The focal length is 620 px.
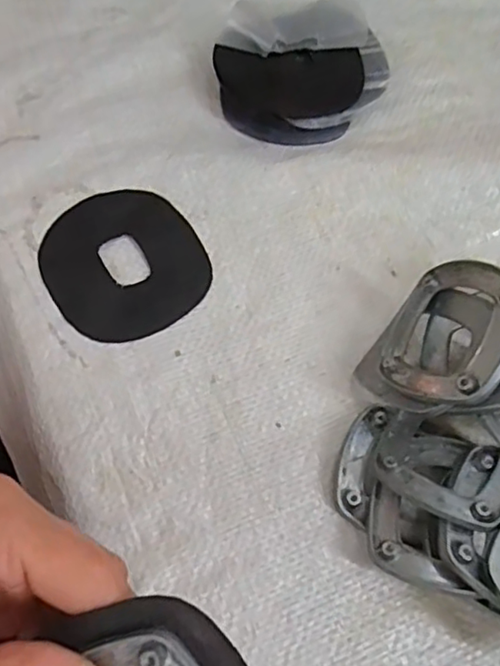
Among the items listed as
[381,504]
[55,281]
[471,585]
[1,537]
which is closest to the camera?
[1,537]

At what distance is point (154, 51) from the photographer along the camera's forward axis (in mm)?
368

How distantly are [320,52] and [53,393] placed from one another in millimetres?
238

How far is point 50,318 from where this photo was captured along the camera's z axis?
29.0 centimetres

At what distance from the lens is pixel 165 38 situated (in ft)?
1.221

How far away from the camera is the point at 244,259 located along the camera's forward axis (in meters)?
0.315

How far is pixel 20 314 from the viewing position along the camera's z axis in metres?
0.292

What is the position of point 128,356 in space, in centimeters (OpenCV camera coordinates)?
(-5.7, 1.1, 28.5)

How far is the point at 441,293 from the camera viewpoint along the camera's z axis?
0.272 metres

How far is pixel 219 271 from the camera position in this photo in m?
0.310

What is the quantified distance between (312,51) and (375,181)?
0.086 m

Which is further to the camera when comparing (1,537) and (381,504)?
(381,504)

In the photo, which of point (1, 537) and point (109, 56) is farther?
point (109, 56)

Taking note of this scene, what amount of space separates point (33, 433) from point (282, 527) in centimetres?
12.0

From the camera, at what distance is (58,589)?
0.170 meters

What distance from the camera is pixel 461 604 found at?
25.2 cm

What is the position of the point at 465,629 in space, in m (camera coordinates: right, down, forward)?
(0.086, 0.119, 0.250)

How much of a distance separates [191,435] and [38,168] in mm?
166

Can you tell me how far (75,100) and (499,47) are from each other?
26.5 centimetres

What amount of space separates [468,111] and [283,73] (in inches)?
4.39

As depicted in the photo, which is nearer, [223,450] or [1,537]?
[1,537]

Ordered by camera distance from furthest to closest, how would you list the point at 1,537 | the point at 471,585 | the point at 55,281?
the point at 55,281, the point at 471,585, the point at 1,537

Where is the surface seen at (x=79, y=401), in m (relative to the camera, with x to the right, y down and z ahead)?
(-0.077, 0.031, 0.275)
